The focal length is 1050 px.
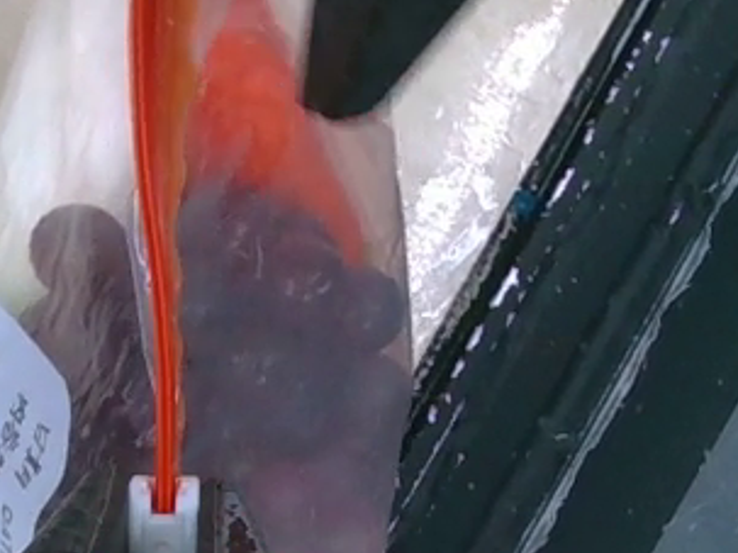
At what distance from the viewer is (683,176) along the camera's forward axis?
0.446m

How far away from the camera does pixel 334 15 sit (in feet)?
0.337

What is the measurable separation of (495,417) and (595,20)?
0.163m

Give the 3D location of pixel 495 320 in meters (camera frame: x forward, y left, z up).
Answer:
(0.427, -0.048, -0.018)

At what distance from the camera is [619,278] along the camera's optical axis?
43.9 cm

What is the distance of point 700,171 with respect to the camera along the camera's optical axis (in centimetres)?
44.7

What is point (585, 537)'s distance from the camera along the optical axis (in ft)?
1.423

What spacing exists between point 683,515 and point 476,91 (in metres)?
0.191

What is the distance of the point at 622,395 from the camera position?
43.7cm

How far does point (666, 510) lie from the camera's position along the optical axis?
17.46 inches

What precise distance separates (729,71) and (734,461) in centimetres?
15.8

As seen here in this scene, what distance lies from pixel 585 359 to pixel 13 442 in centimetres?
29.9

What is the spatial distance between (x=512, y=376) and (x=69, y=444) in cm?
28.1

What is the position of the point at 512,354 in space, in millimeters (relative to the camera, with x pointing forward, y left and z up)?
(428, -55, -31)

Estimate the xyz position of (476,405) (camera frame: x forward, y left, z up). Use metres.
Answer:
(0.424, -0.041, -0.051)

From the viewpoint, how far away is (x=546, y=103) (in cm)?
43.5

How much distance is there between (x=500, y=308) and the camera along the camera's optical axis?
16.82 inches

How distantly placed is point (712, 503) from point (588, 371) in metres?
0.077
